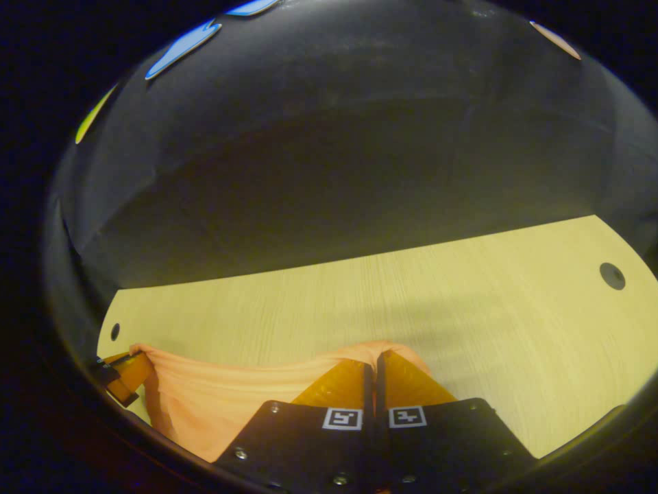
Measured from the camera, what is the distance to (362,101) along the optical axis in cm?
14.9

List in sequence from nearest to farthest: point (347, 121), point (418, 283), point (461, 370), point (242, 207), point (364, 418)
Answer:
point (364, 418) < point (461, 370) < point (347, 121) < point (418, 283) < point (242, 207)

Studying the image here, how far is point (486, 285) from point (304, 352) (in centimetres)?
19.7

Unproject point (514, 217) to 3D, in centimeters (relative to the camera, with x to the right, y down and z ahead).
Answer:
(24.4, -4.9, 21.3)

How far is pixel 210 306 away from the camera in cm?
26.4

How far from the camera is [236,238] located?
270 millimetres

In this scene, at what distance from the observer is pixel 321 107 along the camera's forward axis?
0.16 m

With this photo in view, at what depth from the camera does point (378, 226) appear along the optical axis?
0.25m

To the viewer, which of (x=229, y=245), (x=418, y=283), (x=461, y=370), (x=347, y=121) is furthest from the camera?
(x=229, y=245)

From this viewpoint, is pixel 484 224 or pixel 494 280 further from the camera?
pixel 484 224

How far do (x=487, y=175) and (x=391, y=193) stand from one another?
0.12 meters

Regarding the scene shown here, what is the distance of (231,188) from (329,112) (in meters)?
0.14

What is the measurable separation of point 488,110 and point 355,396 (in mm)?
277

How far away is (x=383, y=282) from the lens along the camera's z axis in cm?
22.8

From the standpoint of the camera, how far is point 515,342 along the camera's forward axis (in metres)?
0.12

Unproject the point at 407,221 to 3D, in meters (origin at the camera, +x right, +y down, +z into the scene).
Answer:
(0.089, -0.034, 0.239)

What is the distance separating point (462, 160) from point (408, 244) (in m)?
0.14

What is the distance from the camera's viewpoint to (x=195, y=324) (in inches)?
9.42

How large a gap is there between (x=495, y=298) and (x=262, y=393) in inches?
9.59

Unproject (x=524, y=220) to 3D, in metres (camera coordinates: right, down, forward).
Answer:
(0.268, -0.046, 0.214)

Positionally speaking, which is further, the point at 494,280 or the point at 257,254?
the point at 257,254

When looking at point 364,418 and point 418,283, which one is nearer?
point 364,418

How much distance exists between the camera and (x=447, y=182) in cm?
19.8
